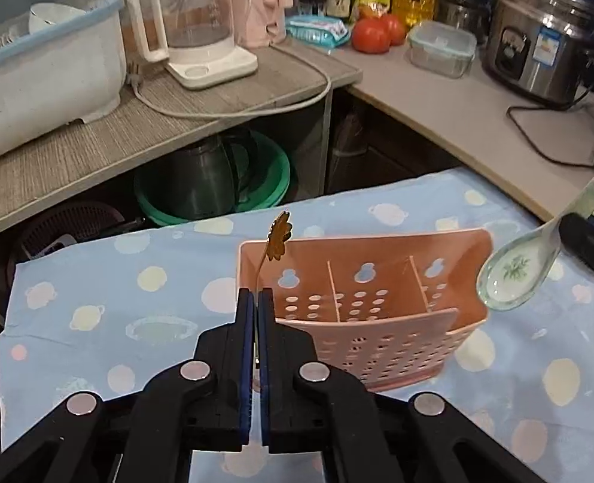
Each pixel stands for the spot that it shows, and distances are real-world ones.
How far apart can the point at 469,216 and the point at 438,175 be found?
9.7cm

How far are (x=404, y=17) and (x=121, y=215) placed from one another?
0.817m

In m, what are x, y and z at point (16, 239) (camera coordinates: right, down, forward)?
(-0.602, 0.011, 0.629)

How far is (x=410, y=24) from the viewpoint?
0.771 meters

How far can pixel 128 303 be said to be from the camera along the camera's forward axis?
0.367m

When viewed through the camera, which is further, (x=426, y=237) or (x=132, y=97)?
(x=132, y=97)

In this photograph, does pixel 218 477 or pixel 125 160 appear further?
pixel 125 160

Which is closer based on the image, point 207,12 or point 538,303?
point 538,303

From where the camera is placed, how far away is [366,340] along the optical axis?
0.761ft

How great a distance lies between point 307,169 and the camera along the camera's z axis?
867 mm

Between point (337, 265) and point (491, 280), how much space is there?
114 mm

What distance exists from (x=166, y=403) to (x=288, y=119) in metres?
0.779

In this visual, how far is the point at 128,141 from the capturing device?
46.0cm

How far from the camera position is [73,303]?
360 mm

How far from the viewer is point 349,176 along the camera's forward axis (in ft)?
3.060

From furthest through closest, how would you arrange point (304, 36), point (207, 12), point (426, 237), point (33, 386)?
point (304, 36)
point (207, 12)
point (33, 386)
point (426, 237)

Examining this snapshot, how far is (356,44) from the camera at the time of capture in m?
0.722

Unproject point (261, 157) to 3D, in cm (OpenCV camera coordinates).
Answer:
(-8.1, -19.5, 83.6)

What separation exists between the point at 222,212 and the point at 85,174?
15.87 inches

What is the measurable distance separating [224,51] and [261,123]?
0.949 feet

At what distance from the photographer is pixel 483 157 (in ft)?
1.662

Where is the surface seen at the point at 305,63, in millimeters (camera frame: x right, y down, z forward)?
(21, -327, 626)

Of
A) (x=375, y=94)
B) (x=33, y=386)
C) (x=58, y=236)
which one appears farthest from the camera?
(x=58, y=236)
